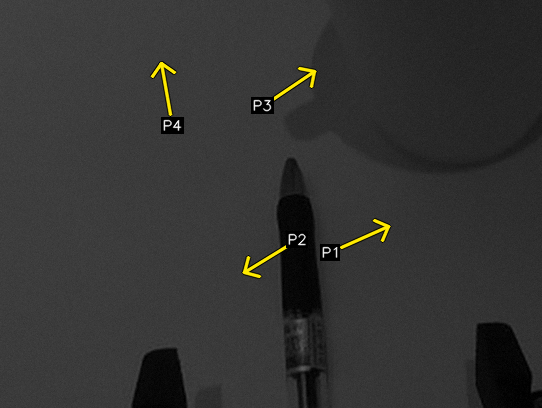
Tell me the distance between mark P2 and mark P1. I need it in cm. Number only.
4.9
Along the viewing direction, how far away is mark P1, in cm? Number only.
23.6
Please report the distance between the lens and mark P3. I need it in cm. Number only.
26.9
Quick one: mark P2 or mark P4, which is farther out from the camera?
mark P4
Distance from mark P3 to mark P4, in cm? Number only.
6.2
